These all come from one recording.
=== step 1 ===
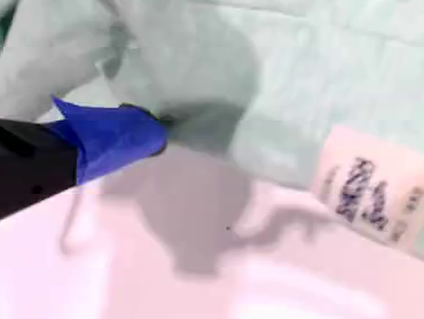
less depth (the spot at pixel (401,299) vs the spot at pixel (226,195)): The spot at pixel (401,299)
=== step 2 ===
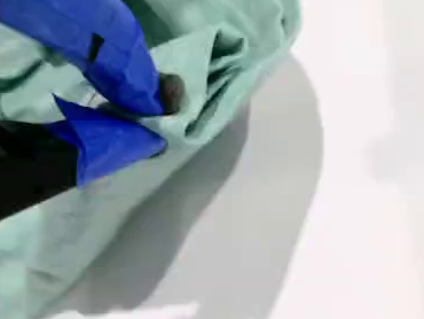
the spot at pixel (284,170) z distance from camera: 15.8 cm
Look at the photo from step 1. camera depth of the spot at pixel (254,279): 12.6 cm
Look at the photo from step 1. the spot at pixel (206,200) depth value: 13.2 cm
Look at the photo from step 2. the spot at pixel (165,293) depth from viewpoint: 15.8 cm
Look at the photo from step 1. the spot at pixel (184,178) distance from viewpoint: 13.6 cm
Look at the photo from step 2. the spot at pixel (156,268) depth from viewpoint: 16.2 cm
